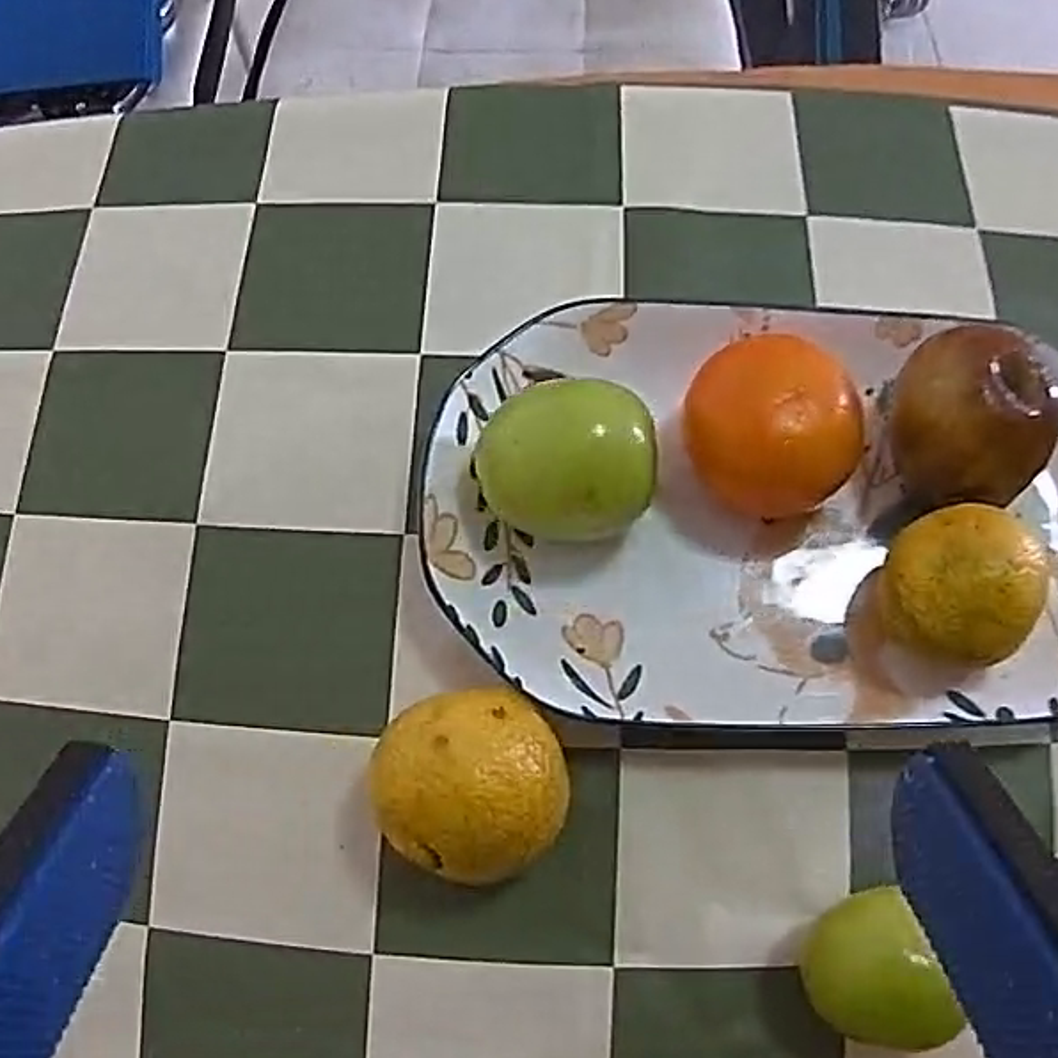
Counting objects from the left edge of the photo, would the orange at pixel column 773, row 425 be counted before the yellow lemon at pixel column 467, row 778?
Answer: no
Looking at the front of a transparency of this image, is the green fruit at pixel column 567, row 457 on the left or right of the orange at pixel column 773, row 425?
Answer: left
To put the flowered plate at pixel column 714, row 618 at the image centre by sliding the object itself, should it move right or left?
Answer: left
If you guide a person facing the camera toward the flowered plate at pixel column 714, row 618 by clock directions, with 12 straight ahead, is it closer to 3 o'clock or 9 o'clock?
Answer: 9 o'clock
